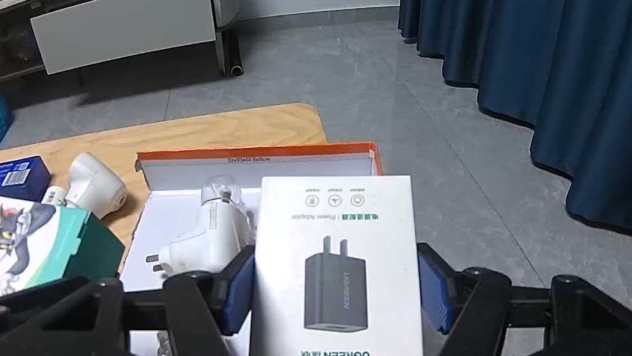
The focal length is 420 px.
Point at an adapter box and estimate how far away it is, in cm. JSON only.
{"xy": [336, 255], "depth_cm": 12.5}
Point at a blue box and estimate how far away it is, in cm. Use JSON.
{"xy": [23, 177], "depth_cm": 35.3}
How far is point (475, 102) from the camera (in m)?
1.22
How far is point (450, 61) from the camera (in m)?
1.25
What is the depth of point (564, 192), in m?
0.90
